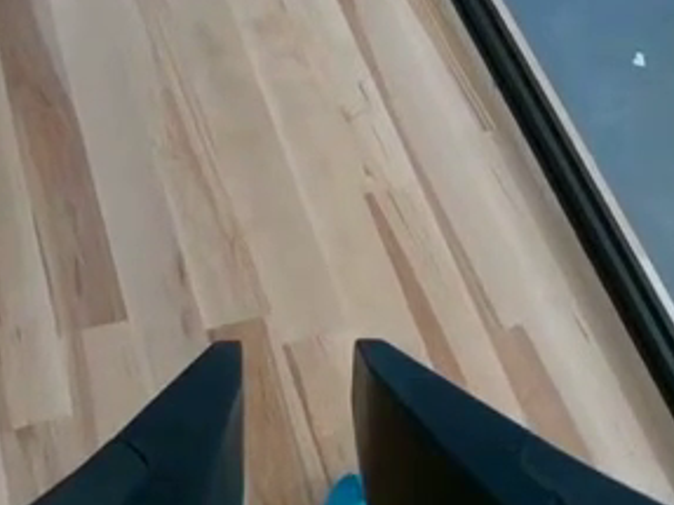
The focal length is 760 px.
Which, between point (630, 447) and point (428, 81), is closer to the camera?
point (630, 447)

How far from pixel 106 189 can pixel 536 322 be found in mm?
302

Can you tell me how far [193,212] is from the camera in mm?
507

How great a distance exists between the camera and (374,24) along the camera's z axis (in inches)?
24.32

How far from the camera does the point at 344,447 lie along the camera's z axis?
465 millimetres

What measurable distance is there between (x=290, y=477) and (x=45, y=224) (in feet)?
0.73

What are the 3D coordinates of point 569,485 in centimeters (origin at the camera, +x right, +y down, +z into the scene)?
(2.0, 2.0, 6.9)

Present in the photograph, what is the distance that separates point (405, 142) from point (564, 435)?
228 mm

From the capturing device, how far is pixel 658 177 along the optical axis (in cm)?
179.8

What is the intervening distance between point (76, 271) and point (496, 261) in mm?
284

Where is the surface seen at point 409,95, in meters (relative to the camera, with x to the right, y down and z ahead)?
(0.053, -0.120, 0.594)

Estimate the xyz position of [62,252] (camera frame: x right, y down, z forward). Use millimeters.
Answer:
(-177, 0, 472)

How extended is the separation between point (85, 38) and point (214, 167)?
0.14 meters

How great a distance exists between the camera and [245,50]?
577 millimetres

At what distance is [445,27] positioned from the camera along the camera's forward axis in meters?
0.63

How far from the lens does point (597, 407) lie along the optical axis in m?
0.52

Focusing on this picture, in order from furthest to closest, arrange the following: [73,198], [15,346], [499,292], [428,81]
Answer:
[428,81]
[499,292]
[73,198]
[15,346]

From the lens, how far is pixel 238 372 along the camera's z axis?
9.7 centimetres

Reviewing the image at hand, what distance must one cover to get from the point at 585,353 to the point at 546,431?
0.210 feet

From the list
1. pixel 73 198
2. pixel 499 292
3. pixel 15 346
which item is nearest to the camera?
pixel 15 346

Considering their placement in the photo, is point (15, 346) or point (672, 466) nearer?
point (15, 346)

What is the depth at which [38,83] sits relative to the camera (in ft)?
1.71
